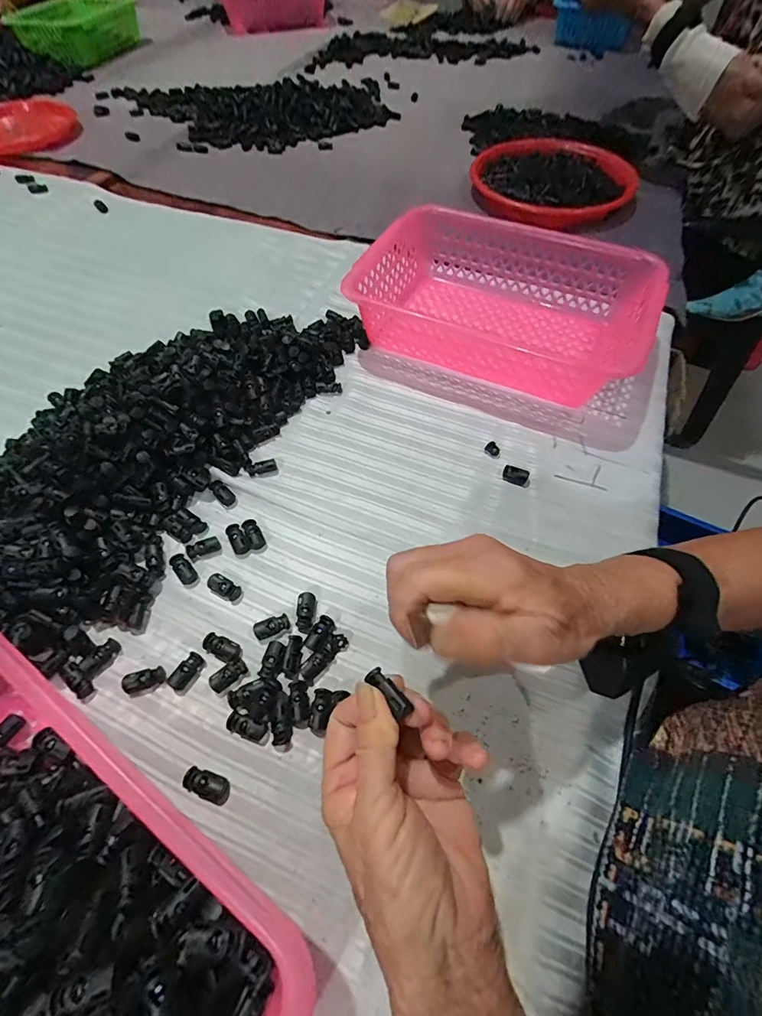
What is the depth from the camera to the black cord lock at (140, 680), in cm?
31.6
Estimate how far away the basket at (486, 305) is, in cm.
46.5
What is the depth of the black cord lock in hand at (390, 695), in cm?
21.9
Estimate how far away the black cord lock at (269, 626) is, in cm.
33.8
